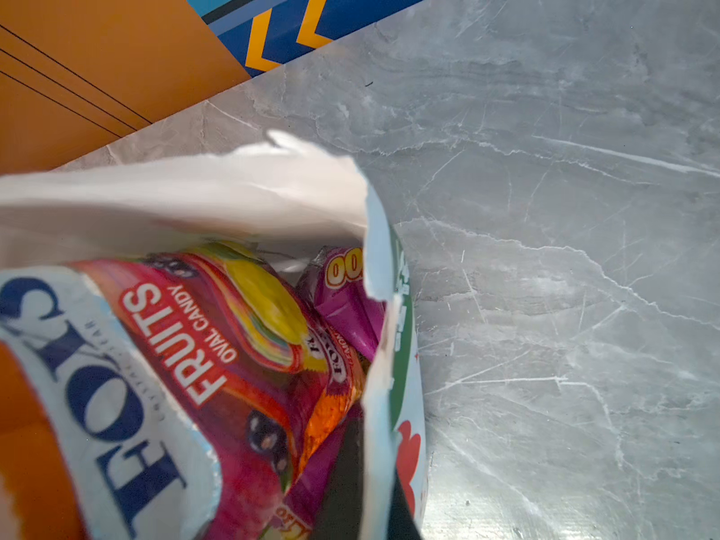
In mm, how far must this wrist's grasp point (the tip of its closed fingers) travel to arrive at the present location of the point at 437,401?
215

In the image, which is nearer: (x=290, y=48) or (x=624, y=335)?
(x=624, y=335)

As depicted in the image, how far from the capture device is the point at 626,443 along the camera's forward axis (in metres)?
0.24

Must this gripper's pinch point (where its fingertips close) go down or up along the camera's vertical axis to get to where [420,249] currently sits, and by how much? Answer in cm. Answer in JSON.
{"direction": "up", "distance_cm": 6.8}

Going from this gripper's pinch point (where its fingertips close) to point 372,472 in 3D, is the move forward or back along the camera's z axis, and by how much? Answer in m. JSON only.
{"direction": "back", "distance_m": 0.024}

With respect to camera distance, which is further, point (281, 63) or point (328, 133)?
point (281, 63)

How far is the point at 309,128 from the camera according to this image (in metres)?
0.38

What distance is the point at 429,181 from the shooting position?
31.9 cm

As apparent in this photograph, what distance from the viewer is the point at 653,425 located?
0.23m

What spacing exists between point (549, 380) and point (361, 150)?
0.941 feet

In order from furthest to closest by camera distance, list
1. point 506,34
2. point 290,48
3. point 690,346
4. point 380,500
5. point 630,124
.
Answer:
1. point 290,48
2. point 506,34
3. point 630,124
4. point 690,346
5. point 380,500

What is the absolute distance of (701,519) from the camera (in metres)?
0.22

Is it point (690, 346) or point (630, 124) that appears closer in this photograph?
point (690, 346)

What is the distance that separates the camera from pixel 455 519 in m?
0.27

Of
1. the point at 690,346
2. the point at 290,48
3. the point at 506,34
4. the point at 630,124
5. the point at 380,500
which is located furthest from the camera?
the point at 290,48

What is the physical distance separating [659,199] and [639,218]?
21mm

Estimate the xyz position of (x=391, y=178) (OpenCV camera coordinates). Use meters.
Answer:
(0.035, -0.095, 0.333)

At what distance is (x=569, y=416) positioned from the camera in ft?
0.82

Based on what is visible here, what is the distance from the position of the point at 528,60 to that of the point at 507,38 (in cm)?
3.5

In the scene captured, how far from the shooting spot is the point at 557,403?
25.5 centimetres

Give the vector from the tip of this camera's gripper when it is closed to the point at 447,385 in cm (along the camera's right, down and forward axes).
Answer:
(8.2, 5.3, 18.9)

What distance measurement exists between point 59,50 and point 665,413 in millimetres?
723

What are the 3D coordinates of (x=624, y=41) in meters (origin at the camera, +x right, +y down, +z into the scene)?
(0.250, -0.202, 0.276)

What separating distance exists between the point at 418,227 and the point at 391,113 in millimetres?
134

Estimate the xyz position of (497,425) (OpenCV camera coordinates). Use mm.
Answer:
(121, 127, 267)

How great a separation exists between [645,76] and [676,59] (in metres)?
0.03

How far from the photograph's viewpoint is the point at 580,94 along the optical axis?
28.2cm
